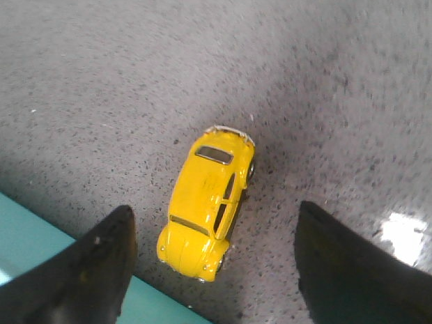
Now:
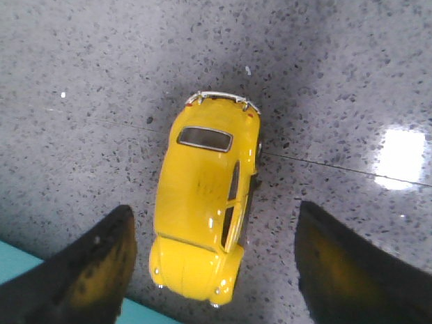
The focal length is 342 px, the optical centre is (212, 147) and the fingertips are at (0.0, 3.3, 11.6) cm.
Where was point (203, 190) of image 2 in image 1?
[207, 187]
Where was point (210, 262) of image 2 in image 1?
[203, 244]
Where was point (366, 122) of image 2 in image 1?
[328, 163]
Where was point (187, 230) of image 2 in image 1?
[191, 215]
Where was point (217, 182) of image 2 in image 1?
[218, 183]
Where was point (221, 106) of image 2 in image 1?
[228, 136]
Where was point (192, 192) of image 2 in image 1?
[199, 187]
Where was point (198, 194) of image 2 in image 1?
[203, 189]
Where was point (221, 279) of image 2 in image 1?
[209, 261]
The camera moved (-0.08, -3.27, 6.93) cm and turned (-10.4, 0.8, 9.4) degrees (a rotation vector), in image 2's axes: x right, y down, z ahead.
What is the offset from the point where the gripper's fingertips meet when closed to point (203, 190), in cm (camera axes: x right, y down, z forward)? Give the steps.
In image 1: (207, 187)
Lens distortion: small
Without the rotation = (207, 187) rotated by (10.4, -0.8, -9.4) degrees = (204, 126)
Disparity in y = 126 − 190 = -64 px
Pixels from centre = 126 − 147 = -21 px
Depth = (focal length × move down − pixels from centre × move ahead) ÷ disparity = (342 × (-3.27) − (-21) × 6.93) ÷ (-64) = (-1118.34 − (-145.53)) ÷ (-64) = -972.81 ÷ (-64) = 15.2 cm
Right of the camera = (x − centre x) × depth ÷ focal length = (203 − 212) × 15.2 ÷ 342 = -0.4 cm
Down from the camera = (y − centre y) × depth ÷ focal length = (190 − 147) × 15.2 ÷ 342 = 1.9 cm
From the fingertips = (right, down, depth) − fingertips = (-0.4, 1.9, 15.2) − (0.0, 3.3, 11.6) = (-0.4, -1.4, 3.6) cm
Between the fingers? no
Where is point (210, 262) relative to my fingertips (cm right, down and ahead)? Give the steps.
In image 1: (203, 244)
Lens distortion: small
Without the rotation = (203, 244) rotated by (10.4, -0.8, -9.4) degrees = (209, 180)
Disparity in y = 180 − 262 = -82 px
Pixels from centre = 180 − 147 = 33 px
Depth = (focal length × move down − pixels from centre × move ahead) ÷ disparity = (342 × (-3.27) − 33 × 6.93) ÷ (-82) = (-1118.34 − 228.69) ÷ (-82) = -1347.03 ÷ (-82) = 16.4 cm
Right of the camera = (x − centre x) × depth ÷ focal length = (210 − 212) × 16.4 ÷ 342 = -0.1 cm
Down from the camera = (y − centre y) × depth ÷ focal length = (262 − 147) × 16.4 ÷ 342 = 5.5 cm
From the fingertips = (right, down, depth) − fingertips = (-0.1, 5.5, 16.4) − (0.0, 3.3, 11.6) = (-0.1, 2.2, 4.8) cm
Between the fingers? no
